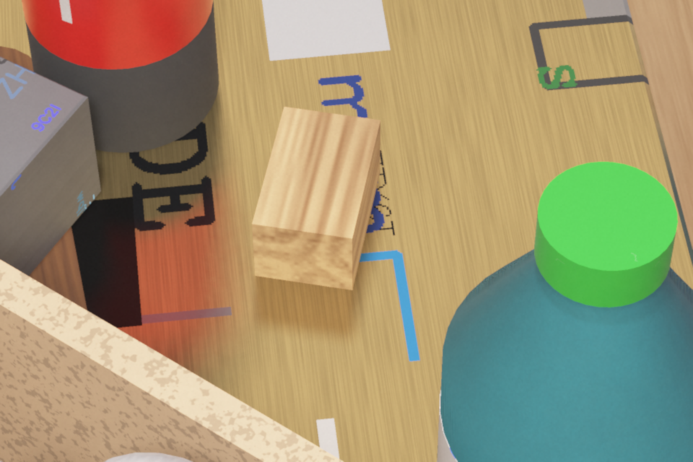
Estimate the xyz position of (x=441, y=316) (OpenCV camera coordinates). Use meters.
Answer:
(0.029, 0.026, 0.709)

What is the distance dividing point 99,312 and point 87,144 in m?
0.052

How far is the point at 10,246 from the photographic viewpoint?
0.698 m

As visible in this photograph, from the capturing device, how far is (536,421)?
0.519m

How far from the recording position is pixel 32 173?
0.691 metres

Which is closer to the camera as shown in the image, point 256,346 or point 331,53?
point 256,346

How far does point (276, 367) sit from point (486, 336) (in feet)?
0.585

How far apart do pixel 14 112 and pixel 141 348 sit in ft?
0.541

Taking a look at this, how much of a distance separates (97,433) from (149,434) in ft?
0.076

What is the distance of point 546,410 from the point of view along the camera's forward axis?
0.517 m

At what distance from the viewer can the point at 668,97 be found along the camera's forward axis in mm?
1851

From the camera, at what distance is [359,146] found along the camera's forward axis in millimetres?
717

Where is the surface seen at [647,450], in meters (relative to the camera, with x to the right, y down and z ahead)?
(0.067, 0.049, 0.520)

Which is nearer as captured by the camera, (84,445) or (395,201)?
(84,445)

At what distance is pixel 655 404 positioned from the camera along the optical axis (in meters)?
0.517

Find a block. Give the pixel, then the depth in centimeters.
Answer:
[317,198], 70.4 centimeters

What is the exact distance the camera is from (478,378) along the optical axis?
0.529m

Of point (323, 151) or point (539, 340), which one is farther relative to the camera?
point (323, 151)
